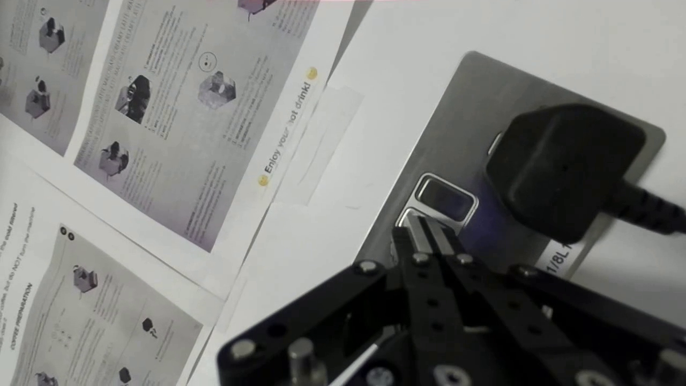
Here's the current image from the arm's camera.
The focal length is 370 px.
[INFO] the point at <413, 215> distance to camera: 168 mm.
[INFO] closer to camera (the black plug at pixel <563, 171> vs the point at <341, 142>): The black plug at pixel <563, 171>.
[INFO] the wall socket at pixel <455, 140> distance from lens: 172 mm.
[INFO] excess range of the point at <107, 339> relative to the point at <673, 115>: 99 mm.
[INFO] the point at <681, 93> depth from viewpoint: 146 mm.
[INFO] depth reading for the point at <458, 102>: 171 mm.
[INFO] the point at <459, 172> distance to camera: 173 mm.
